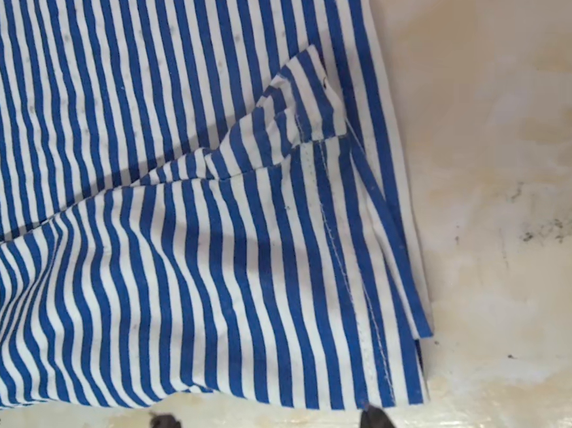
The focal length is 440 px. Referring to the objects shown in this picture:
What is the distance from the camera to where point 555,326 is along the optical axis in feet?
0.518

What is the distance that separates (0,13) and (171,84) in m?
0.104

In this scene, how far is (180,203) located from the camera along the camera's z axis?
18.7 centimetres

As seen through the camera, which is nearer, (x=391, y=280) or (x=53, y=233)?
(x=391, y=280)

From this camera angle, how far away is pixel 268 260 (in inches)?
7.05

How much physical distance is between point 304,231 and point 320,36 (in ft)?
0.237

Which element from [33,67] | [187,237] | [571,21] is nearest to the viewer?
[571,21]

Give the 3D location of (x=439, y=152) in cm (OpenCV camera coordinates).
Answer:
(5.6, -2.2, 16.3)

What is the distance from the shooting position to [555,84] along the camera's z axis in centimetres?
15.1

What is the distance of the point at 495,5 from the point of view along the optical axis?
0.504 ft

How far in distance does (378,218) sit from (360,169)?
19 mm

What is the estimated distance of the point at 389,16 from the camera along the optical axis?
0.536 feet

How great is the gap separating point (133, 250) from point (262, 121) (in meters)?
0.079

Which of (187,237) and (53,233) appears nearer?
(187,237)

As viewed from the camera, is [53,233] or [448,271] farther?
[53,233]

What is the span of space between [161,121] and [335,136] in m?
0.078

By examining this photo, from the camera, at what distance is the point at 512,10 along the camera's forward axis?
152mm

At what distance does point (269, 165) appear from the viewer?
0.581 ft

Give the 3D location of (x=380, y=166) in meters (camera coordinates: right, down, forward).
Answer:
(0.035, -0.017, 0.168)

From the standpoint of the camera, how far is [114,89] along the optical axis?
19.5 centimetres

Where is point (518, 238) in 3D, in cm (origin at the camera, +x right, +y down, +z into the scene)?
(8.1, 0.7, 15.9)

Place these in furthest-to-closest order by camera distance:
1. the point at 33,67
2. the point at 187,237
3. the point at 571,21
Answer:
the point at 33,67, the point at 187,237, the point at 571,21

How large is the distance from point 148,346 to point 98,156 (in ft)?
0.276
